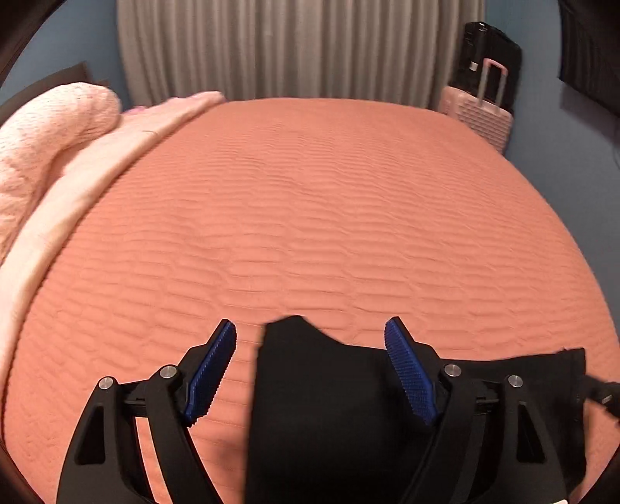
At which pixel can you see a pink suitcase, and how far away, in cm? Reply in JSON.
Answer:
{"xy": [481, 113], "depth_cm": 88.6}

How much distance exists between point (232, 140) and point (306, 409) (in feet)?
1.827

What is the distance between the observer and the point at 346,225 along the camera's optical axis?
0.295 m

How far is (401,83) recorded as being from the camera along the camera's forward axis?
1123mm

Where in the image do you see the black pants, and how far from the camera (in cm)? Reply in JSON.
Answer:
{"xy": [329, 406], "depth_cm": 14.5}

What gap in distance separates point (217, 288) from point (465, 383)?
0.218 m

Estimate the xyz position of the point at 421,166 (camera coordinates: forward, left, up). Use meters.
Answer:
(0.433, -0.230, 0.197)

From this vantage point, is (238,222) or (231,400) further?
(238,222)

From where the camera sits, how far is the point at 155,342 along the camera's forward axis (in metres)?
0.178

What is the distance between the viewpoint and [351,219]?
0.303 m

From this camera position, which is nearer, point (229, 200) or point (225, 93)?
point (229, 200)

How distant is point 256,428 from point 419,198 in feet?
1.225

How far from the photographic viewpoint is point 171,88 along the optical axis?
3.711 ft

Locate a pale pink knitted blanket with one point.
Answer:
(46, 147)

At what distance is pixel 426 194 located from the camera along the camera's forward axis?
0.359 meters

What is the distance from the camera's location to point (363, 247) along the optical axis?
270 mm

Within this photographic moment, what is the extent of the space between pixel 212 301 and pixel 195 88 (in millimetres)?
1687

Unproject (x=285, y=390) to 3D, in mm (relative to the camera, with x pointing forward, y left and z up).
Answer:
(155, 19, -94)

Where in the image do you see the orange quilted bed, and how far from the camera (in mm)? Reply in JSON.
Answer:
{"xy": [329, 213], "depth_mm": 309}

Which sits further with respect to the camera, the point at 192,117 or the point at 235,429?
the point at 192,117

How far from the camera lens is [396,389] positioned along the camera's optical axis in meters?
0.153
